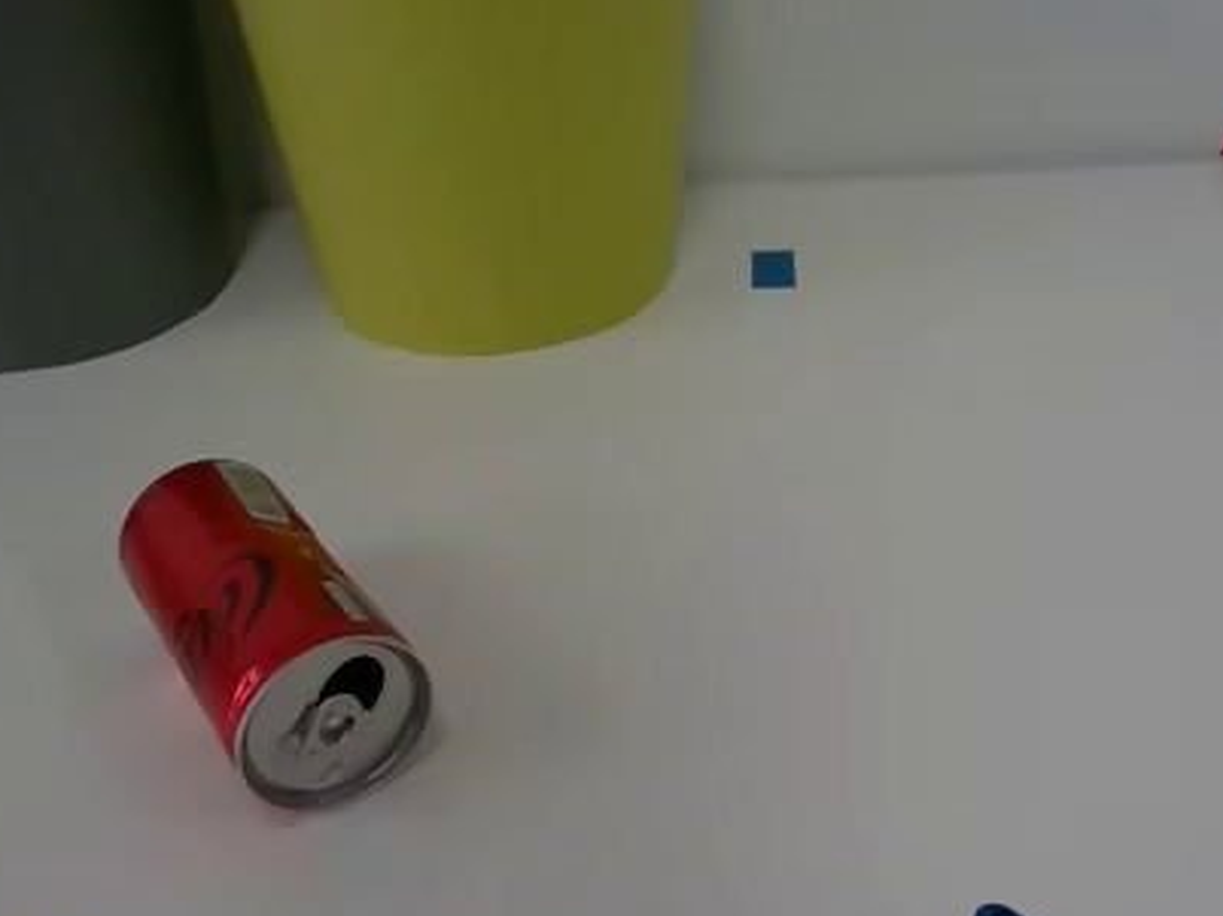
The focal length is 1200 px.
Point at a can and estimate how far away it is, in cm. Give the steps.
Position in the image: (302, 680)
Opposite edges: (190, 684), (349, 577)
Size in the image = √((349 - 190)² + (684 - 577)²) = 192 px
Physical size ≈ 4.8 cm
Distance from the camera = focal length × physical size / size in the image = 1200 × 4.8 / 192 = 30.0 cm
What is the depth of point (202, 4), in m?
0.548
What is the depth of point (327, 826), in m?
0.306
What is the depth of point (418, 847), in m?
0.298
